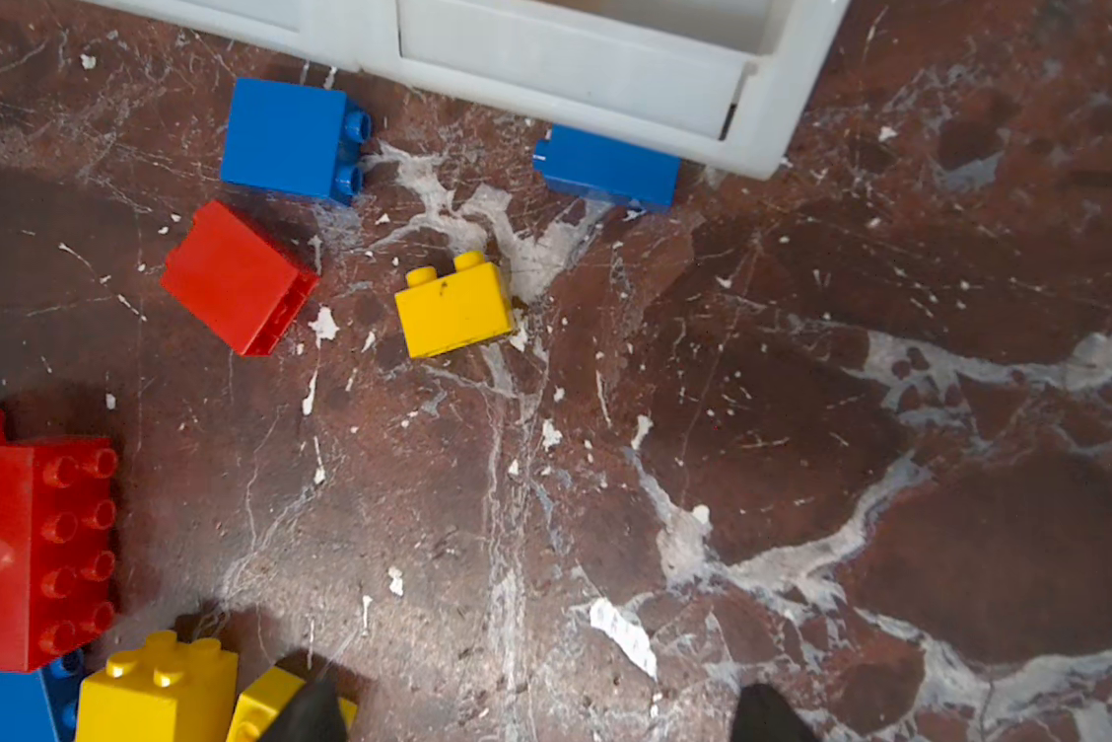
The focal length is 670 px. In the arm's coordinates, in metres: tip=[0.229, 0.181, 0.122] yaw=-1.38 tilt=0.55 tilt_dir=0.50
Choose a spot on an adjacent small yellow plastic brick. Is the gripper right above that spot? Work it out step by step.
Adjacent small yellow plastic brick: pixel (161, 695)
Spot straight below the gripper: (588, 523)
Offset right in the image ≈ -0.123 m
Offset up in the image ≈ -0.045 m
Image right, in the arm's axes = (cos(yaw), sin(yaw)) = (cos(-1.38), sin(-1.38)) = (0.190, -0.982)
Image up, in the arm's axes = (-sin(yaw), cos(yaw)) = (0.982, 0.190)
Move = offset right × image right + offset up × image up = -0.123 × (0.190, -0.982) + (-0.045) × (0.982, 0.190) = (-0.068, 0.112) m
Goal = tip + move = (0.229, 0.181) + (-0.068, 0.112) = (0.161, 0.293) m
Distance to move = √((-0.068)² + 0.112²) = 0.131 m
Lined up (within 0.02 m)? 0.131 ≥ 0.02, so no
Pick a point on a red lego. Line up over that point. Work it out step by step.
Red lego: pixel (233, 280)
Spot straight below the gripper: (588, 523)
Offset right in the image ≈ -0.111 m
Offset up in the image ≈ 0.070 m
Image right, in the arm's axes = (cos(yaw), sin(yaw)) = (cos(-1.38), sin(-1.38)) = (0.190, -0.982)
Image up, in the arm's axes = (-sin(yaw), cos(yaw)) = (0.982, 0.190)
Move = offset right × image right + offset up × image up = -0.111 × (0.190, -0.982) + 0.070 × (0.982, 0.190) = (0.048, 0.122) m
Goal = tip + move = (0.229, 0.181) + (0.048, 0.122) = (0.277, 0.303) m
Distance to move = √(0.048² + 0.122²) = 0.131 m
Lined up to begin with (within 0.02 m)? 0.131 ≥ 0.02, so no
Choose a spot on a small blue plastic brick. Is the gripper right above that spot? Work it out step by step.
Small blue plastic brick: pixel (299, 132)
Spot straight below the gripper: (588, 523)
Offset right in the image ≈ -0.089 m
Offset up in the image ≈ 0.114 m
Image right, in the arm's axes = (cos(yaw), sin(yaw)) = (cos(-1.38), sin(-1.38)) = (0.190, -0.982)
Image up, in the arm's axes = (-sin(yaw), cos(yaw)) = (0.982, 0.190)
Move = offset right × image right + offset up × image up = -0.089 × (0.190, -0.982) + 0.114 × (0.982, 0.190) = (0.095, 0.109) m
Goal = tip + move = (0.229, 0.181) + (0.095, 0.109) = (0.324, 0.290) m
Distance to move = √(0.095² + 0.109²) = 0.145 m
Lined up (within 0.02 m)? 0.145 ≥ 0.02, so no
